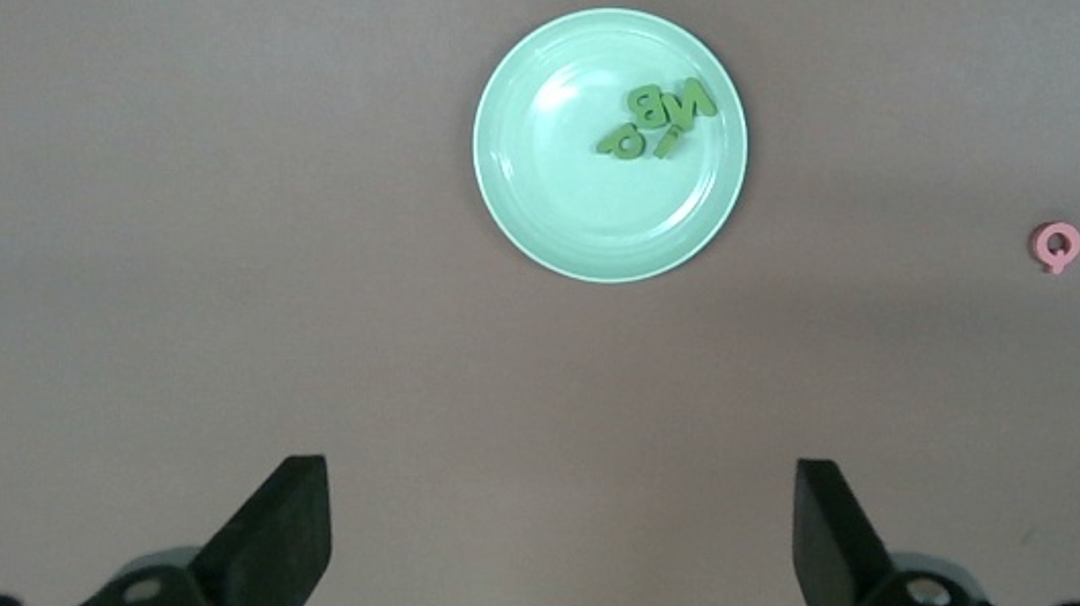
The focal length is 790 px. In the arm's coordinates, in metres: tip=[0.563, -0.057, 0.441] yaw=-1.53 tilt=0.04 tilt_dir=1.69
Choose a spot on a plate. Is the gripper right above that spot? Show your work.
Plate: pixel (593, 215)
Where the gripper would land: (621, 233)
Offset right in the picture ≈ -0.021 m
Offset up in the picture ≈ 0.014 m
Picture right, in the arm's axes = (cos(yaw), sin(yaw)) = (cos(-1.53), sin(-1.53)) = (0.041, -0.999)
Picture up, in the arm's axes = (-sin(yaw), cos(yaw)) = (0.999, 0.041)
Move = offset right × picture right + offset up × picture up = -0.021 × (0.041, -0.999) + 0.014 × (0.999, 0.041) = (0.013, 0.022) m
Target = tip + move = (0.563, -0.057) + (0.013, 0.022) = (0.576, -0.035) m
Length of the move = √(0.013² + 0.022²) = 0.026 m
Lined up (within 0.02 m)? 0.026 ≥ 0.02, so no
